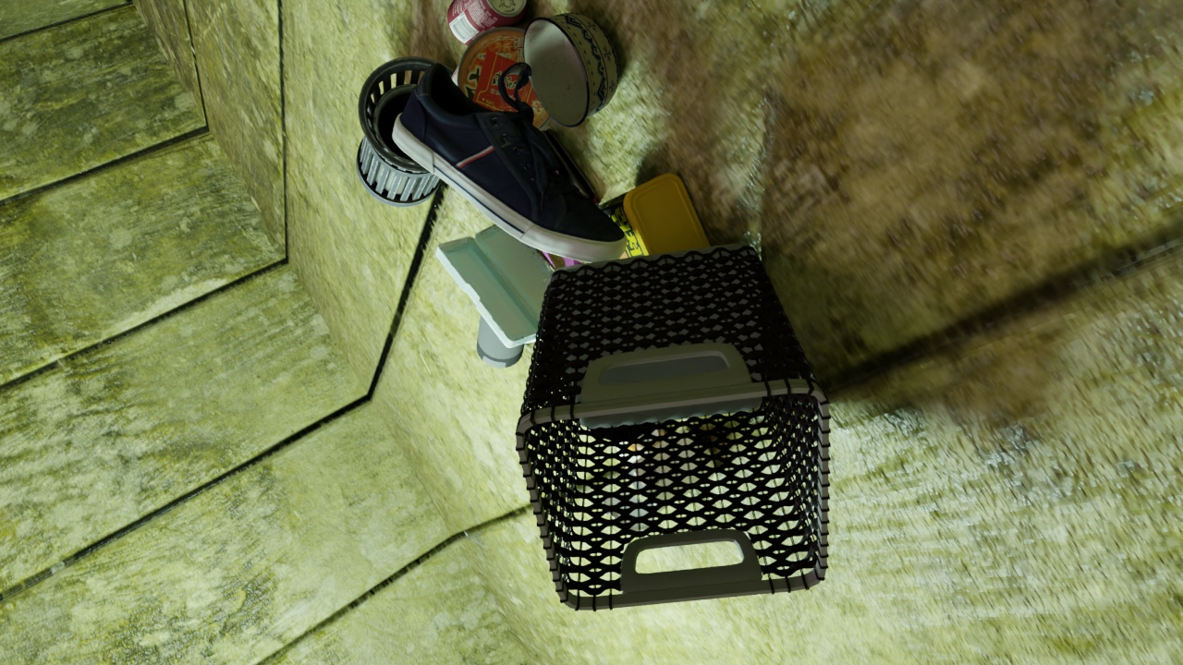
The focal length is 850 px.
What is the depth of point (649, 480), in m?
1.084
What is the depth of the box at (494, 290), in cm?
123.4
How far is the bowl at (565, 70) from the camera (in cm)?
89.7
